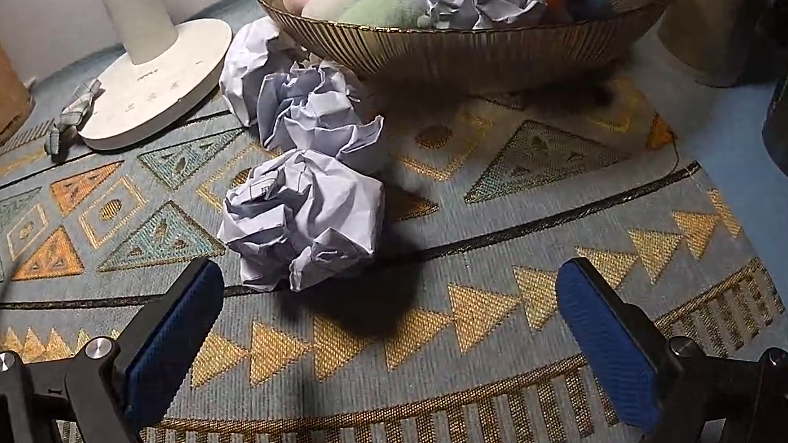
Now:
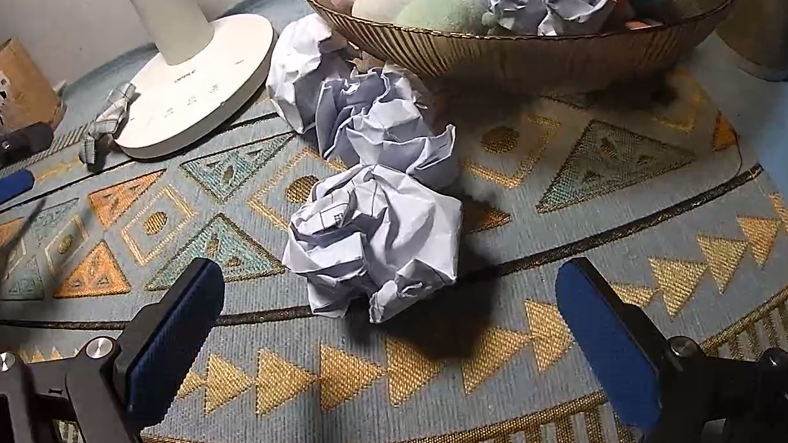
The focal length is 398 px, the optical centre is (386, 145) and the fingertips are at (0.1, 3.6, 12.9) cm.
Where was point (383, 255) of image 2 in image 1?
[306, 228]
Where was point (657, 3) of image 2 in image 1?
[594, 9]
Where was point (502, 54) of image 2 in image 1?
[427, 48]
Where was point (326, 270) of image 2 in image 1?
[251, 237]
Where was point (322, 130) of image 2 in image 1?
[263, 120]
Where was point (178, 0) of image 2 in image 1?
[146, 2]
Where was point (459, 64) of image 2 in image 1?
[388, 60]
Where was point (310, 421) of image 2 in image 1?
[240, 394]
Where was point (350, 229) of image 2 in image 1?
[275, 202]
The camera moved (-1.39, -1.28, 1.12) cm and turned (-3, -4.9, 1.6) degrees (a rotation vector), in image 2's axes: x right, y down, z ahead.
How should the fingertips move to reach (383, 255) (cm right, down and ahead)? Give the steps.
Same point in image 1: (306, 228)
Lens distortion: small
Corrected for the turn = (306, 228) rotated by (3, 4.9, -1.6) degrees = (343, 207)
Disparity in y = 207 − 255 = -48 px
Pixels from centre = 207 − 145 = 62 px
Depth = (focal length × move down − pixels from centre × move ahead) / disparity = (398 × (-1.28) − 62 × 1.12) / (-48) = (-509.44 − 69.44) / (-48) = -578.88 / (-48) = 12.1 cm
Right of the camera = (x − centre x) × depth / focal length = (383 − 386) × 12.1 / 398 = -0.1 cm
Down from the camera = (y − centre y) × depth / focal length = (255 − 145) × 12.1 / 398 = 3.3 cm
Offset = (right, down, depth) − fingertips = (-0.1, 3.3, 12.1) − (0.1, 3.6, 12.9) = (-0.2, -0.3, -0.8) cm
Would closing now pinch that exact spot? yes
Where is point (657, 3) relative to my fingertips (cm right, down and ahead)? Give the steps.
Same point in image 1: (594, 9)
Lens distortion: too large to triangulate
Depth ≈ 16.7 cm
Right of the camera ≈ 14.6 cm
Down from the camera ≈ -7.6 cm
Offset = (right, down, depth) − fingertips = (14.6, -7.6, 16.7) − (0.1, 3.6, 12.9) = (14.5, -11.2, 3.8) cm
Would closing now pinch that exact spot? no
